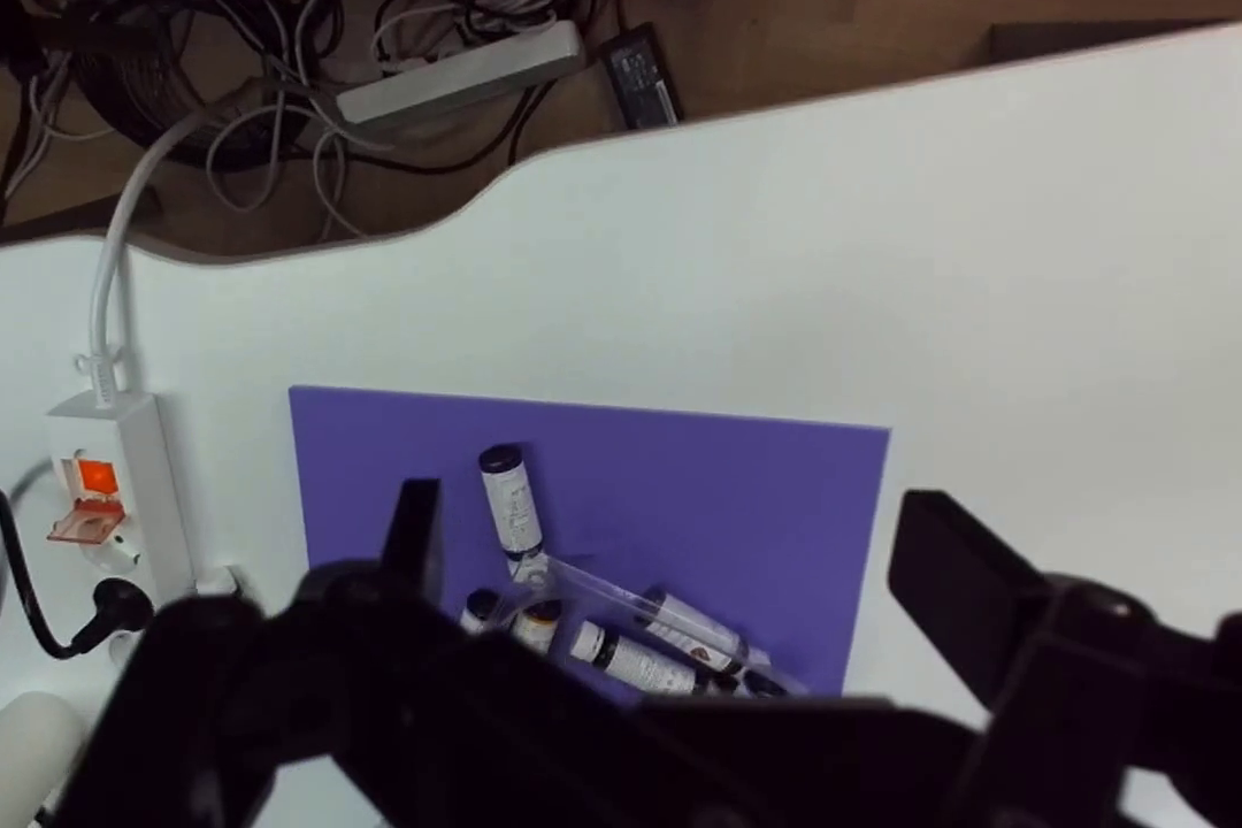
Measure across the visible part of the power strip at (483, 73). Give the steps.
Actual span ~ 31.9 cm
Edge pixels: (344, 119), (581, 42)
Apparent span = sqrt((581 - 344)**2 + (119 - 42)**2) = 249 px
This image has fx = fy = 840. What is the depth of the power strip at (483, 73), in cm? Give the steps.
Distance from the camera = focal length * actual span / apparent span = 840 * 31.9 / 249 = 107.6 cm
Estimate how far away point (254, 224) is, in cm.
124.7
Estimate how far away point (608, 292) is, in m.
0.428
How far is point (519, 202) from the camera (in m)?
0.417
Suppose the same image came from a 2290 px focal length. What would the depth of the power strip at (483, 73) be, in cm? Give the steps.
Distance from the camera = focal length * actual span / apparent span = 2290 * 31.9 / 249 = 293.4 cm
